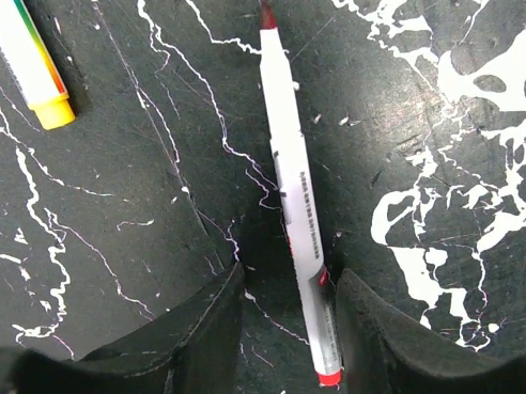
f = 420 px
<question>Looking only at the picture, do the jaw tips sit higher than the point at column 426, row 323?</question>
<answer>Yes.</answer>
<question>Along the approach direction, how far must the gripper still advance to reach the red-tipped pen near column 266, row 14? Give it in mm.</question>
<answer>Approx. 30 mm.</answer>
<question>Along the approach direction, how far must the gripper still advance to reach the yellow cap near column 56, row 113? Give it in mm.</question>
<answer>Approx. 14 mm.</answer>
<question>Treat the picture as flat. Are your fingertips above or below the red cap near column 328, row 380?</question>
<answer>The fingertips appear above the red cap near column 328, row 380 in the picture.</answer>
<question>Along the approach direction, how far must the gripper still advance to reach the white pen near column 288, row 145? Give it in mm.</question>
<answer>Approx. 13 mm.</answer>
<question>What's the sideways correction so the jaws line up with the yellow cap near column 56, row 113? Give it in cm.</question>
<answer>Around 6.4 cm to the left.</answer>
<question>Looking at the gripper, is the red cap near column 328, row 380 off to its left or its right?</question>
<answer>The answer is right.</answer>
